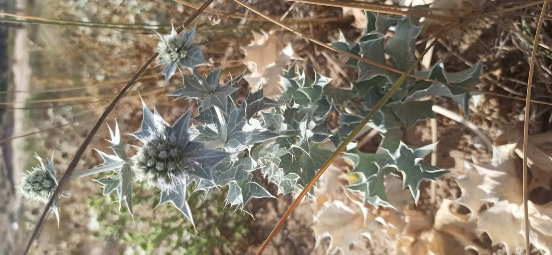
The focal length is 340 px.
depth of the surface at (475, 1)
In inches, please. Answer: That's 9.9 in.
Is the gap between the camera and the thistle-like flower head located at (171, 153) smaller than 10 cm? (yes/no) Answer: No.
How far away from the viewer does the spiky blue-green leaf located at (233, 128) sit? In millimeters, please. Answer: Roughly 193 mm from the viewpoint.
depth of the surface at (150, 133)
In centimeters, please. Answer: Looks like 16.1 cm.
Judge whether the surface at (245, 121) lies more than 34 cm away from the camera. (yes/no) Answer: No.
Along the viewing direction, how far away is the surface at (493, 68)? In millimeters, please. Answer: 289 mm from the camera.
